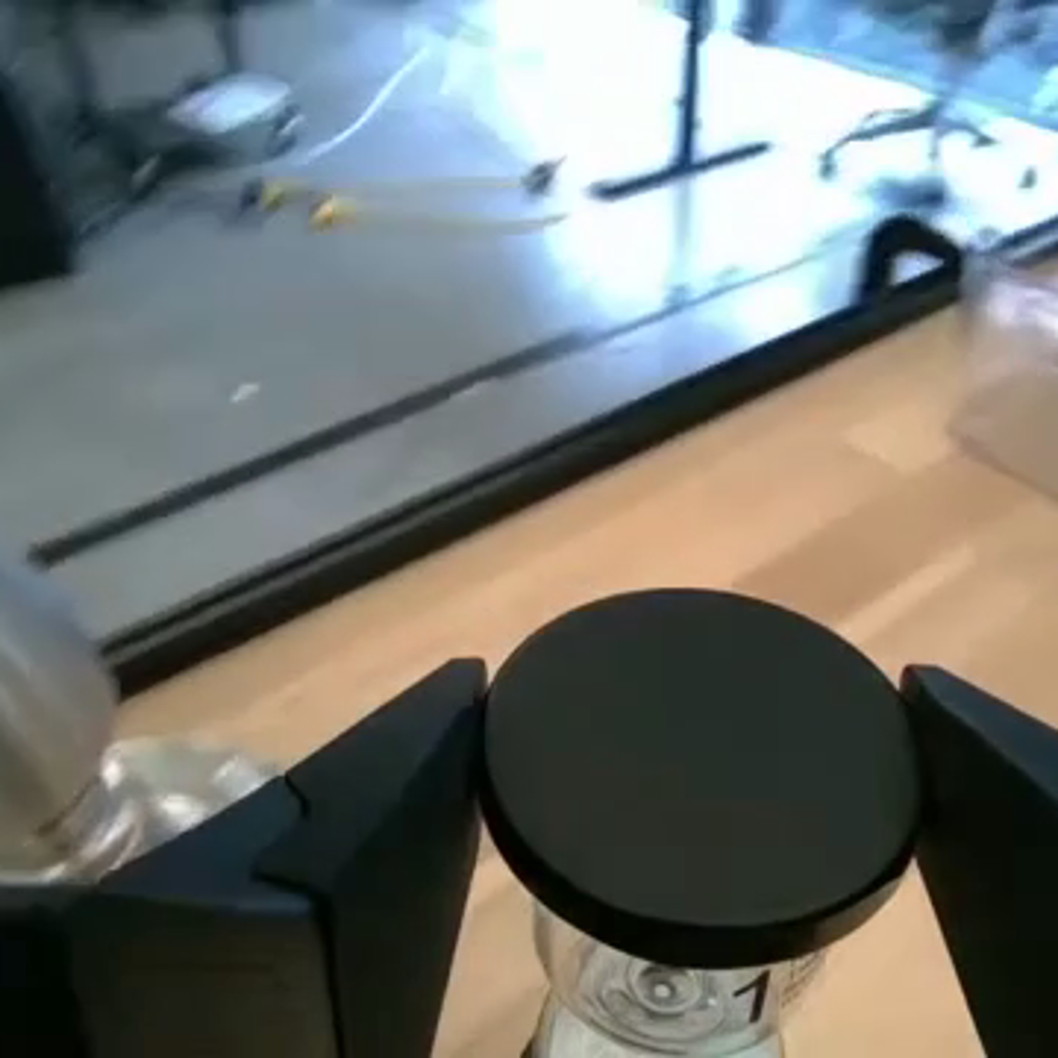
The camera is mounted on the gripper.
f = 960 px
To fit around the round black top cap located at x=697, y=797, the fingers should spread forty-two millimetres.
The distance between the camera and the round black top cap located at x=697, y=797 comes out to ninety-one millimetres.
